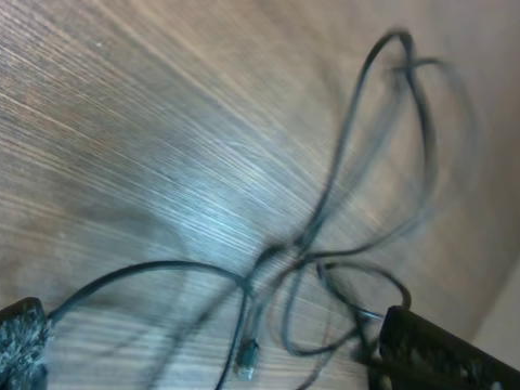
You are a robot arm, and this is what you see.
[INFO] the small plug alignment move from the gripper's centerline: Right 2.3 cm, down 15.6 cm.
[INFO] the small plug forward separation from the fingertips along the gripper's axis: 11.7 cm.
